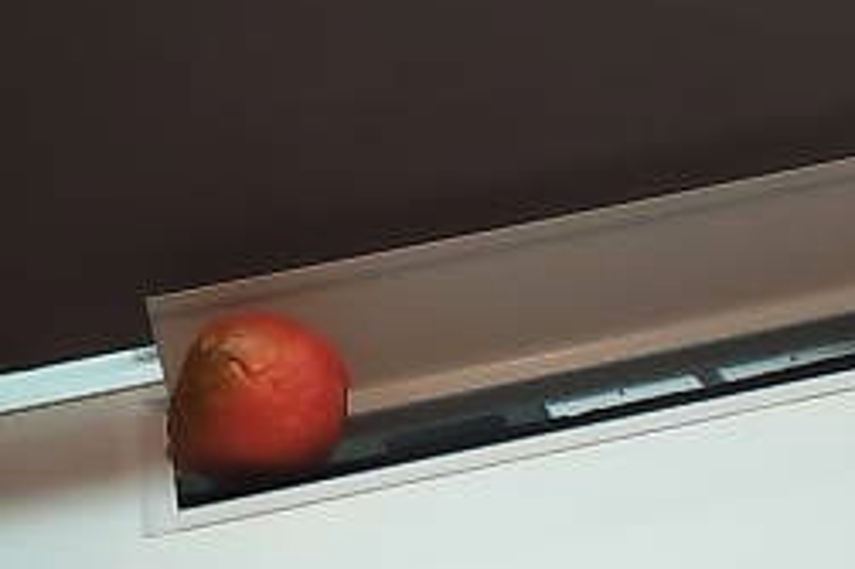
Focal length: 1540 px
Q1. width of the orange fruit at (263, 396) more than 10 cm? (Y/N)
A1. N

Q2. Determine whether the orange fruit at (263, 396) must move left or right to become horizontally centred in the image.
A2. Right

